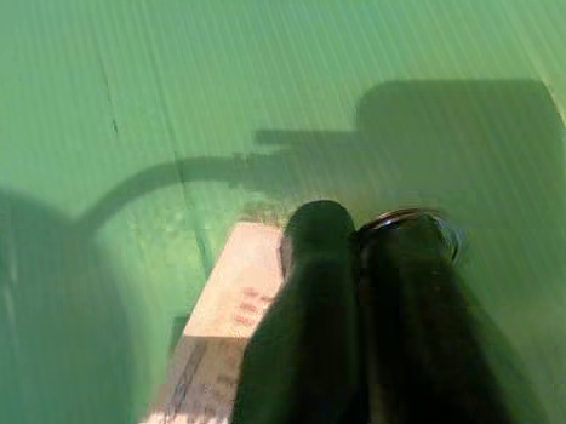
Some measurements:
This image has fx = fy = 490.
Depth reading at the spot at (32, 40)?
Approximately 5.9 in.
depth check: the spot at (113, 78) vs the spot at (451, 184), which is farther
The spot at (113, 78).
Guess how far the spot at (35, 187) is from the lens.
Approximately 5.4 in.
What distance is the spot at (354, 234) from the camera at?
Approximately 4.1 in.
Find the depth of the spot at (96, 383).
Approximately 4.7 in.
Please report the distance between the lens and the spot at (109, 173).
Approximately 5.2 in.
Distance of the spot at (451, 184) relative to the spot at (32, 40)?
Approximately 5.0 in.
